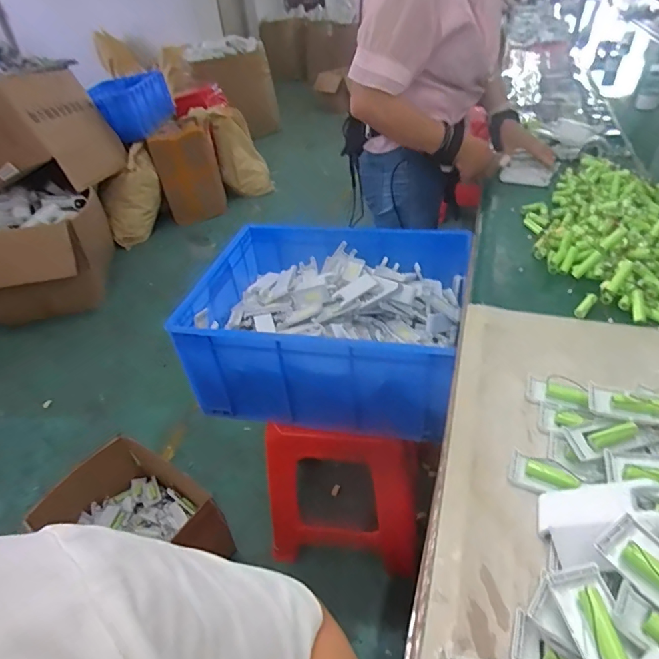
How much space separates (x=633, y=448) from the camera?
454 millimetres

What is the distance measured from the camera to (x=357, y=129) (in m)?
1.073

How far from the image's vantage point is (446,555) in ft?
1.334

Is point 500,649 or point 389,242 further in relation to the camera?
point 389,242

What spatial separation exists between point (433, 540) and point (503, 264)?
51.2 centimetres

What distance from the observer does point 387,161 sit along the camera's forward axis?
3.464ft

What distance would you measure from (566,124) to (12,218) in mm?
2485

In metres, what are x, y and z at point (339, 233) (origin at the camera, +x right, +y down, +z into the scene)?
(0.023, -0.230, 1.055)

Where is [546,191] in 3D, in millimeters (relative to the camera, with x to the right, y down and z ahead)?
(482, -306, 984)

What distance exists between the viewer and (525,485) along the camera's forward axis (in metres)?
0.448

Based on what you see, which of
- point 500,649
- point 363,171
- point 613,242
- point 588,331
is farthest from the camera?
point 363,171

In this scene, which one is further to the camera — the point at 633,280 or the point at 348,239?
the point at 348,239

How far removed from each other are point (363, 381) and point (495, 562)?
0.403 meters

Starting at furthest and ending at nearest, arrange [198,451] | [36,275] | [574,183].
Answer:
[36,275], [198,451], [574,183]

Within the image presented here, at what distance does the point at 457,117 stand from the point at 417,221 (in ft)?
0.837

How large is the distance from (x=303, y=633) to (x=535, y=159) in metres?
1.179

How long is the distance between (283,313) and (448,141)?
0.502 metres

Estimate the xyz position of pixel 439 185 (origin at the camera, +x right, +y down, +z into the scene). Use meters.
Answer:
(0.274, -0.361, 1.107)

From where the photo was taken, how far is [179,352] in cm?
80.0

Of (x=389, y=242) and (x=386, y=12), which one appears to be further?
(x=389, y=242)

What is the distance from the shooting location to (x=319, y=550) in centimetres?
114.7

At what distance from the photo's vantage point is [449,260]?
1.021m

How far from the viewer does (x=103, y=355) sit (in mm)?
2086
